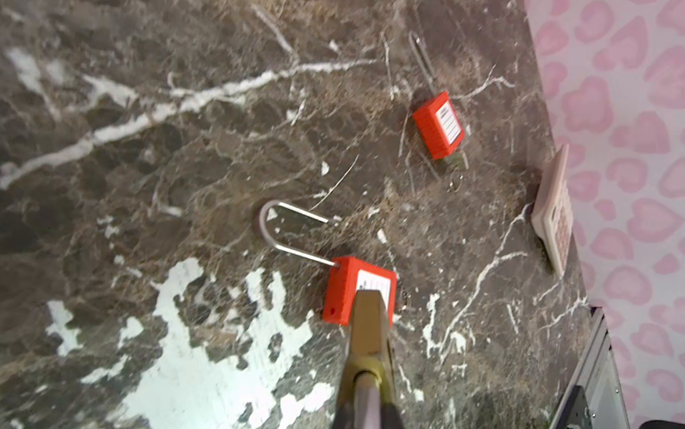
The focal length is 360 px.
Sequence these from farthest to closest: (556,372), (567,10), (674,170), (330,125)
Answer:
(567,10) > (674,170) > (556,372) > (330,125)

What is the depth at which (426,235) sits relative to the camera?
1.045 ft

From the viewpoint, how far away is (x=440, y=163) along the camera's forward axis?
34.9 cm

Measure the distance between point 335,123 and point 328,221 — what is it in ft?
0.221

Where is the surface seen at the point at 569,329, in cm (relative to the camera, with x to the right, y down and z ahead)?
(34.9, 16.4, 53.4)

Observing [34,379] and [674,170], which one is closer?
[34,379]

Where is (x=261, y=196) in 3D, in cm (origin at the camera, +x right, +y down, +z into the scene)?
(-4.6, -1.0, 21.6)

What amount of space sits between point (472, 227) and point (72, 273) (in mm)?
328

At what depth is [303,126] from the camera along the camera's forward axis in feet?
0.797

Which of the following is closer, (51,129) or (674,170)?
(51,129)

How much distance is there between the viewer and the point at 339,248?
0.821ft

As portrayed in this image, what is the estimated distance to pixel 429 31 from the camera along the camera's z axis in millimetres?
367

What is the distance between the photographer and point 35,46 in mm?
157

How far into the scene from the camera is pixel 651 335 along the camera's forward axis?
2.049 feet

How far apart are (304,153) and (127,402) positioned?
154mm

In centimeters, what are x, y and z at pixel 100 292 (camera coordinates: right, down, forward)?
(-10.1, 3.1, 16.0)

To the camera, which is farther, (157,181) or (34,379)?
(157,181)

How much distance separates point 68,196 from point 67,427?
0.085 metres

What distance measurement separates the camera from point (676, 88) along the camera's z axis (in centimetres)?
53.1

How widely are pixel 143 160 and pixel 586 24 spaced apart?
71.0 centimetres

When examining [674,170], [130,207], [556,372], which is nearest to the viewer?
[130,207]

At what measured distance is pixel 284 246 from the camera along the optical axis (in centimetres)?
21.0

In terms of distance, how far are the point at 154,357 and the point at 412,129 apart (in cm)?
25.2
